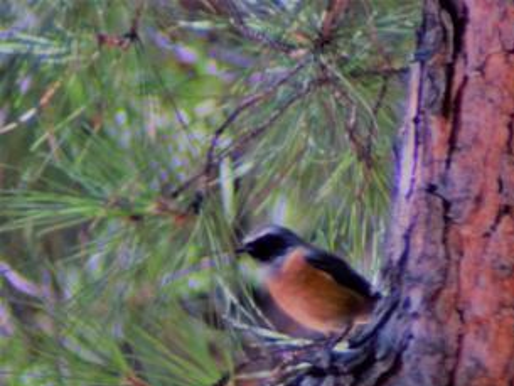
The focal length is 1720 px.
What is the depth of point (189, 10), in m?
0.90
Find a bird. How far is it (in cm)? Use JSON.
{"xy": [307, 282], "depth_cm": 106.8}
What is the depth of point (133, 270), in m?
0.88
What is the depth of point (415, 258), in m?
0.76
